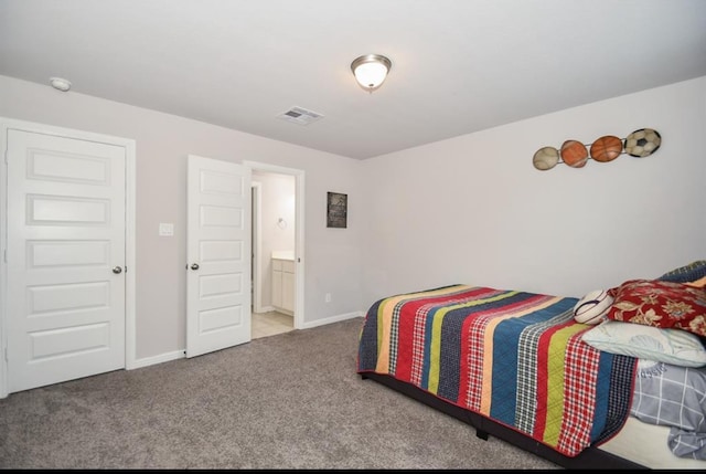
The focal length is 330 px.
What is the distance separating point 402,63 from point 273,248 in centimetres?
379

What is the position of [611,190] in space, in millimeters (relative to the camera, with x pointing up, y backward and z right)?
(399, -2803, 2228)

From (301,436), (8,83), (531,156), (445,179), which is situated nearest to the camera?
(301,436)

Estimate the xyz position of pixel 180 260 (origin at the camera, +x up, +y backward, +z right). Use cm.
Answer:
(-23, -327, -173)

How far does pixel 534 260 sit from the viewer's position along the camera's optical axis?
325 centimetres

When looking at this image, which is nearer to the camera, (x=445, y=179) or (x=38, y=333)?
(x=38, y=333)

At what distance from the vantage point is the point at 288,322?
4656mm

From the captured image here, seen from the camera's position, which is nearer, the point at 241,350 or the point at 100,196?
the point at 100,196

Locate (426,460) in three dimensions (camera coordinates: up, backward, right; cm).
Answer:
(-123, -179, 40)

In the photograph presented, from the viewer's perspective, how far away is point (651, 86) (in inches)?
101

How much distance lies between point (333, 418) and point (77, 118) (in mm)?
3124

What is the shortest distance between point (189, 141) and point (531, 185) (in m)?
3.48

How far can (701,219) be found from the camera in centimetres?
242

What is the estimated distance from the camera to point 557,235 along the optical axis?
3.10 metres

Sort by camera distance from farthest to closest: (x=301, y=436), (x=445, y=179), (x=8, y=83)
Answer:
1. (x=445, y=179)
2. (x=8, y=83)
3. (x=301, y=436)

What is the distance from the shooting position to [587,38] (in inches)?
76.5

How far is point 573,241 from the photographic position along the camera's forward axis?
9.86 feet

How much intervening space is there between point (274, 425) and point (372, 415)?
657mm

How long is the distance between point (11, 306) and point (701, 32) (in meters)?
4.94

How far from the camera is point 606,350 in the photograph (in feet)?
5.42

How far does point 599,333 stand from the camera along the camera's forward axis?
170 cm

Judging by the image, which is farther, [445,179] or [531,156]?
[445,179]

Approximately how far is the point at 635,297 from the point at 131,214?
3770 millimetres
